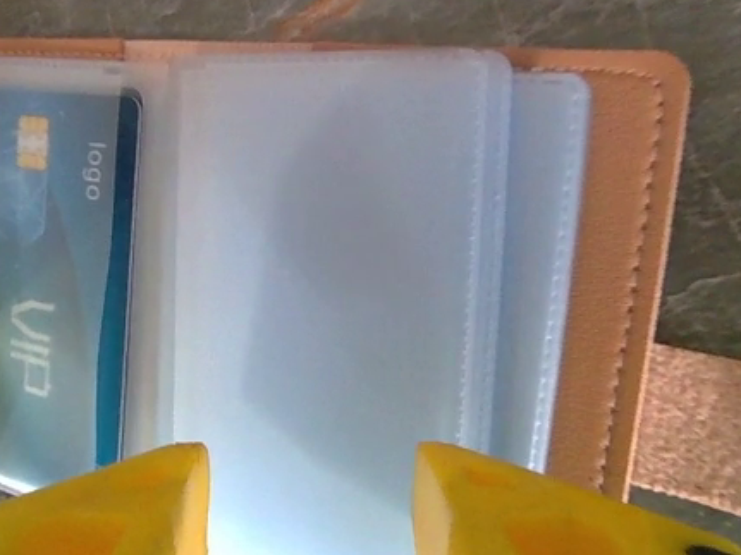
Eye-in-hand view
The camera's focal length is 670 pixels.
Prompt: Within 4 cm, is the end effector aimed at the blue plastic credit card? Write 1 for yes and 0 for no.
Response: 0

